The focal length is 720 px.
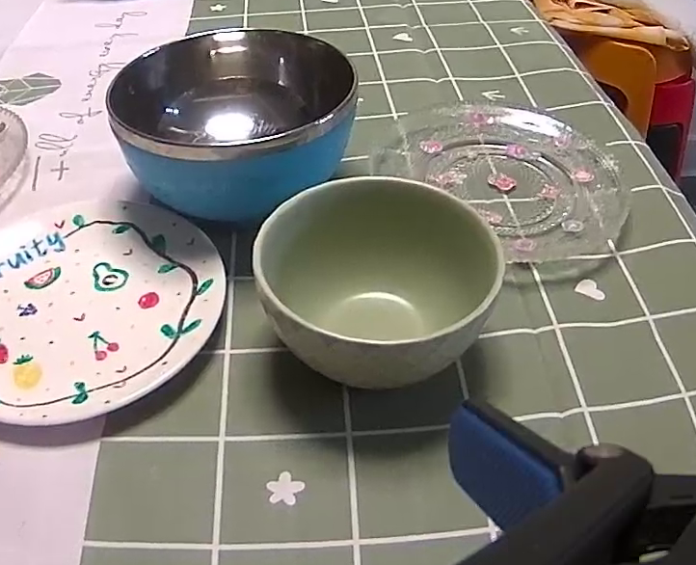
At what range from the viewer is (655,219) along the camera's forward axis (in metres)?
0.386

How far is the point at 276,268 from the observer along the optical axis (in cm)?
30.1

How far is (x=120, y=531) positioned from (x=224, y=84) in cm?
25.5

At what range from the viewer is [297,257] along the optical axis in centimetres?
31.5

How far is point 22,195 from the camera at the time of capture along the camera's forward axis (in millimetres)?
405

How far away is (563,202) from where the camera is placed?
1.307ft

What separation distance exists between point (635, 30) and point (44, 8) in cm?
78.9

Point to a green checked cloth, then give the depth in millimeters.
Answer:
(328, 509), 263 millimeters

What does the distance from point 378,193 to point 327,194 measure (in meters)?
0.024

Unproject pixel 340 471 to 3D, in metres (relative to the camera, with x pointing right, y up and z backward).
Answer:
(-0.001, -0.073, -0.275)

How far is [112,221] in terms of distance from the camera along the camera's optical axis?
372mm

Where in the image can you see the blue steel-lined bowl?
(231,138)

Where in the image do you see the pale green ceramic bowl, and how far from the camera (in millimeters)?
(378,292), 339 millimeters

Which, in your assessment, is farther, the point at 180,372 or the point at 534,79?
the point at 534,79

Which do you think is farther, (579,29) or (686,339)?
(579,29)

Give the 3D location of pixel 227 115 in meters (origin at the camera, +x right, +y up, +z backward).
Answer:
(-0.066, 0.092, -0.389)

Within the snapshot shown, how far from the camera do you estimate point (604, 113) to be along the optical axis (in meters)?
0.468

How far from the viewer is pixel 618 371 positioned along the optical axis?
12.20 inches

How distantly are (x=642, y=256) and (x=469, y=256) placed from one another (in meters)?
0.120

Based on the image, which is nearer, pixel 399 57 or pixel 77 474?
pixel 77 474
